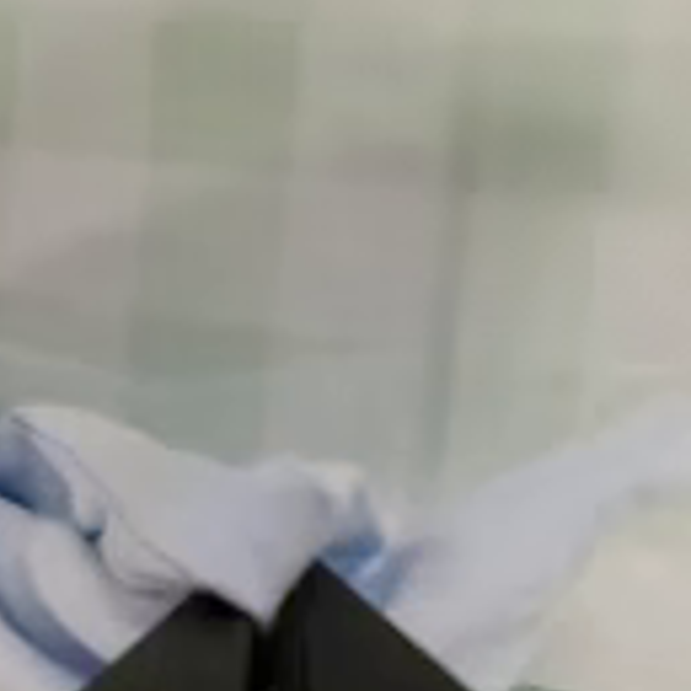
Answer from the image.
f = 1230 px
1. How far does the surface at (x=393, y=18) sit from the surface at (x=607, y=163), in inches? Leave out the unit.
2.4
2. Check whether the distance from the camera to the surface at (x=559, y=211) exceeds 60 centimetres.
No.
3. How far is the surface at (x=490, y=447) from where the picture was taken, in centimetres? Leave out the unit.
30.1
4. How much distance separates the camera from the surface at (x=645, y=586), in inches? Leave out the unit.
11.7
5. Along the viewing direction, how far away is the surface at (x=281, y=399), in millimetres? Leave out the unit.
311
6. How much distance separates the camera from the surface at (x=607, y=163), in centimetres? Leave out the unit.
29.1
